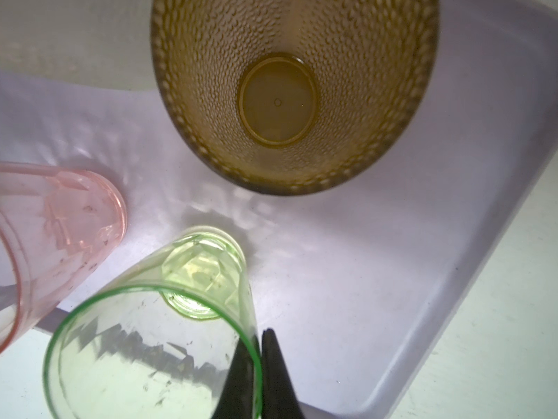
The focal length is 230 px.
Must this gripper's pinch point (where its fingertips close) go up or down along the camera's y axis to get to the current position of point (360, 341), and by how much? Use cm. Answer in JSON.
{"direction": "down", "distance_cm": 3.8}

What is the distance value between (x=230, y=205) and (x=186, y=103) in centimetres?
8.4

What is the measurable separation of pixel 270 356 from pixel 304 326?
9.9 cm

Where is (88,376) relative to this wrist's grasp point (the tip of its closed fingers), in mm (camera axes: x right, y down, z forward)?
(-63, 11, -10)

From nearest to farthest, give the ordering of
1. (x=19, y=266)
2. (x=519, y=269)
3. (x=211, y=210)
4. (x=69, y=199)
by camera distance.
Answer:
(x=19, y=266), (x=69, y=199), (x=211, y=210), (x=519, y=269)

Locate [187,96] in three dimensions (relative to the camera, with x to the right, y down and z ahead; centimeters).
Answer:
(-2.9, -3.3, 7.1)

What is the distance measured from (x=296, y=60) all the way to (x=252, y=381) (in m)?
0.137

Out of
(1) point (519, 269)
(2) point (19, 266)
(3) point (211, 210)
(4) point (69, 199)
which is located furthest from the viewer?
(1) point (519, 269)

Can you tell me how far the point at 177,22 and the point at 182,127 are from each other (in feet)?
0.092

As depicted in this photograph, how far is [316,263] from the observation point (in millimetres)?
158

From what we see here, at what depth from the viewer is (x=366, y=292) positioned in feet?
0.539

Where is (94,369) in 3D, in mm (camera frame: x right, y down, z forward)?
(-73, 59, 87)

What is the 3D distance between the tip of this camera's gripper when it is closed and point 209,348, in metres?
0.056

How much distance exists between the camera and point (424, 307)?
16.8 centimetres

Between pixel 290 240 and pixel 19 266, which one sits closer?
pixel 19 266

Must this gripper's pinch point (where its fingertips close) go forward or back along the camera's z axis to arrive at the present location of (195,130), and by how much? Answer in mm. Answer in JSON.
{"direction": "back", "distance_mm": 26}

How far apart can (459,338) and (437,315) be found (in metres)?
0.032

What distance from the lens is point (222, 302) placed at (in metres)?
0.076

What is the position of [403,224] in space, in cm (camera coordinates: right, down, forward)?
(7.7, 0.9, 15.5)

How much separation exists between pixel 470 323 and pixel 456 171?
0.101 meters

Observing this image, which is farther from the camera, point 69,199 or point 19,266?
point 69,199

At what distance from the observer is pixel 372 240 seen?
156mm

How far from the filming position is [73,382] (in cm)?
8.0

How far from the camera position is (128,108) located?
0.430 ft

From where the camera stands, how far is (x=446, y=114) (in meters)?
0.142

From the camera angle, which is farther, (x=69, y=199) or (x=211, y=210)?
(x=211, y=210)

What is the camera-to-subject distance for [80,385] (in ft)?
0.269
